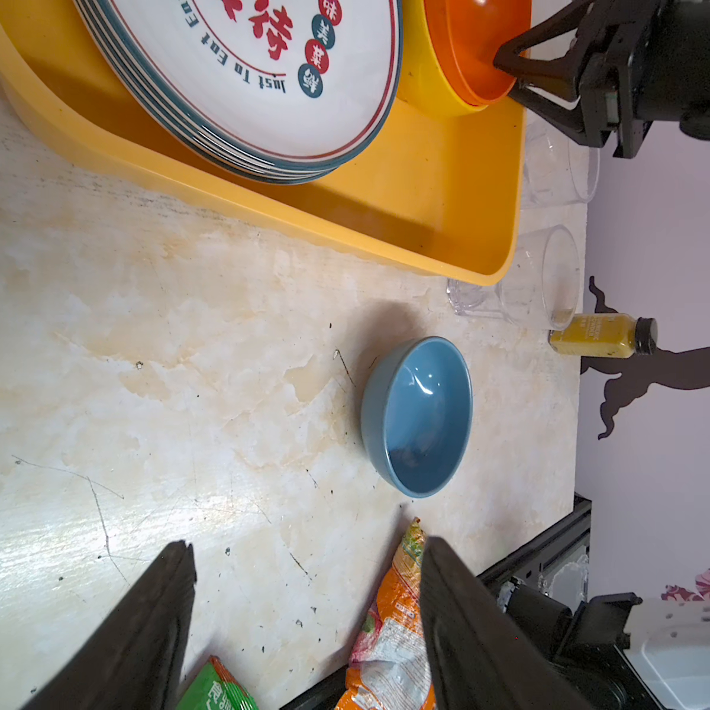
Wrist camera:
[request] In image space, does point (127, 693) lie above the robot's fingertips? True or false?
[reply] False
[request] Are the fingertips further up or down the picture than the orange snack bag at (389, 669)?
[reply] Up
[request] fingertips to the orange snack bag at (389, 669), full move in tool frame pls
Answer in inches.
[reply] Right 2.9 inches, down 10.8 inches and forward 4.3 inches
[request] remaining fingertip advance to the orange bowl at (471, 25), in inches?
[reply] 12.9 inches
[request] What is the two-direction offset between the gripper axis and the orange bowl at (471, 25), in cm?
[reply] Right 14.2 centimetres and up 15.6 centimetres
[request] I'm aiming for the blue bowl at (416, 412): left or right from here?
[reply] Right
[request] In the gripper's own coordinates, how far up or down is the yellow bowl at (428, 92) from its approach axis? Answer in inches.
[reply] Up 4.2 inches
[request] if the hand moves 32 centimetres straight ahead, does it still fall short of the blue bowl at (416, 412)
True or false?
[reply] False
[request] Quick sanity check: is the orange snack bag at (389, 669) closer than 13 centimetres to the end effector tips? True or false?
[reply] False
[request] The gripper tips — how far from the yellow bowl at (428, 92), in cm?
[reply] 30.1 centimetres
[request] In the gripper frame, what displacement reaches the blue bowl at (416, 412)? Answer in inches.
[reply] Right 4.2 inches, down 4.9 inches and forward 8.8 inches
